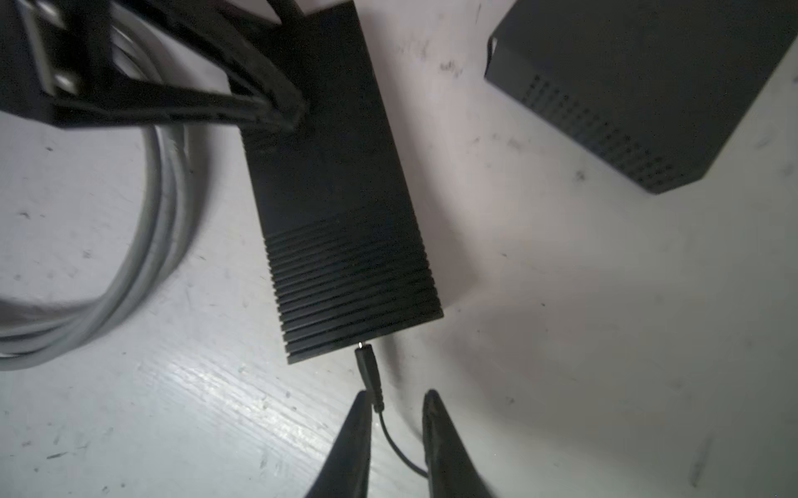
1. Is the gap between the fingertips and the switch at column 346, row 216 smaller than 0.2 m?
yep
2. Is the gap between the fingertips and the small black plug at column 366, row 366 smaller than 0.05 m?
yep
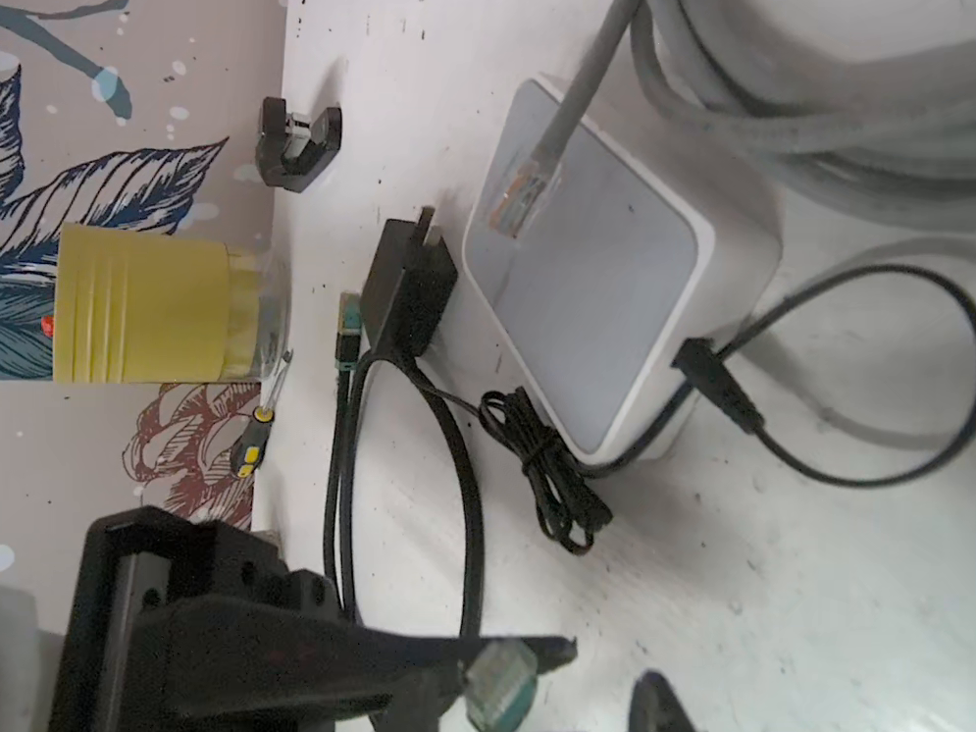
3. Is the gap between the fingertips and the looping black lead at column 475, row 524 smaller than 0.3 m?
yep
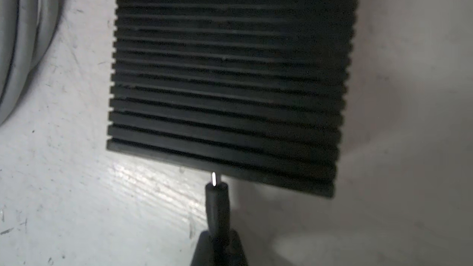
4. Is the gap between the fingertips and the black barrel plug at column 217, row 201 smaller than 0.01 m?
nope
